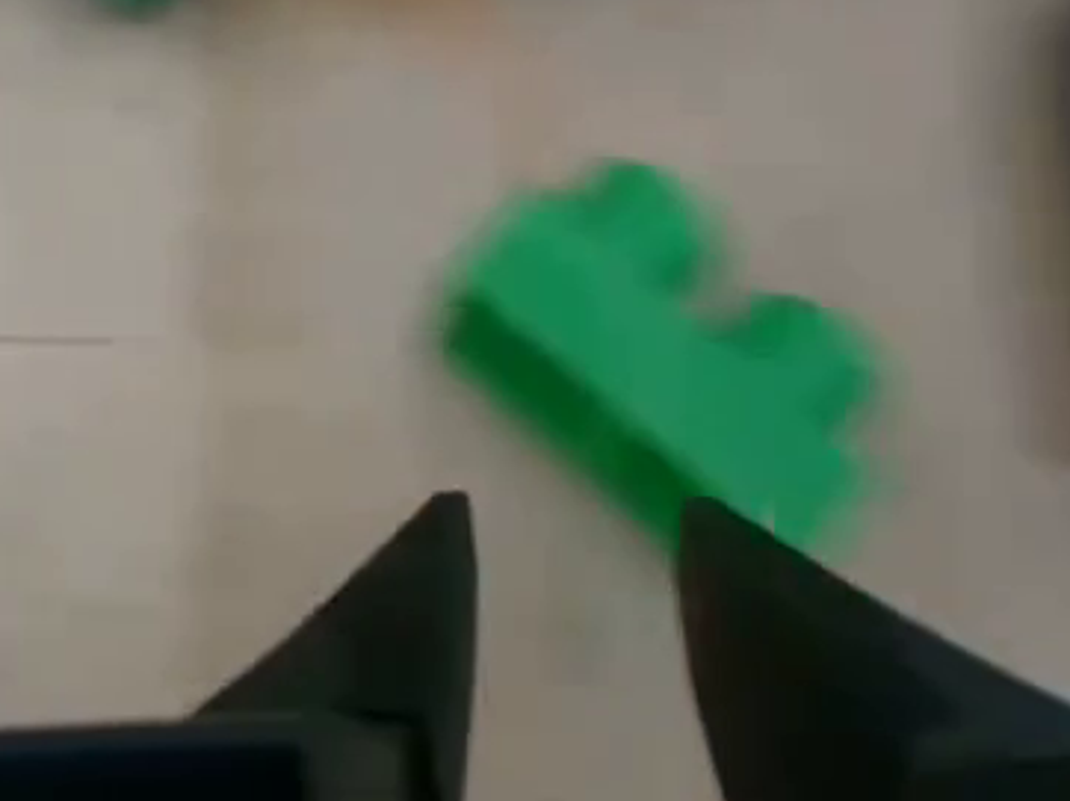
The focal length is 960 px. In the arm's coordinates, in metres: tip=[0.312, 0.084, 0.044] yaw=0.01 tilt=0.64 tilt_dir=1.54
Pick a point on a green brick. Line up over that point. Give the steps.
Green brick: at (666, 388)
Spot straight below the gripper: (556, 565)
Offset right in the image ≈ 0.012 m
Offset up in the image ≈ 0.021 m
Image right, in the arm's axes = (cos(yaw), sin(yaw)) = (cos(0.01), sin(0.01)) = (1.000, 0.010)
Image up, in the arm's axes = (-sin(yaw), cos(yaw)) = (-0.010, 1.000)
Move = offset right × image right + offset up × image up = 0.012 × (1.000, 0.010) + 0.021 × (-0.010, 1.000) = (0.012, 0.021) m
Target = tip + move = (0.312, 0.084) + (0.012, 0.021) = (0.324, 0.105) m
Length of the move = √(0.012² + 0.021²) = 0.024 m
Lined up before moving (within 0.02 m)? 0.024 ≥ 0.02, so no
